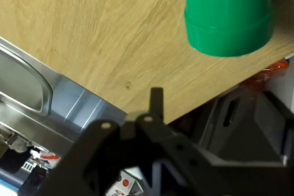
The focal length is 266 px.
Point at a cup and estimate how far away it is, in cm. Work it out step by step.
Pixel: (227, 2)
Edge pixels: (186, 2), (271, 2)
Span in pixels = 271 − 186 = 85 px
True span ≈ 6.5 cm
Distance from the camera = focal length × true span ÷ span in pixels = 266 × 6.5 ÷ 85 = 20.3 cm
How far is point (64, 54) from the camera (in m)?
0.491
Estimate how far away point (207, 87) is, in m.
0.405
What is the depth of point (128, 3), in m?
0.326
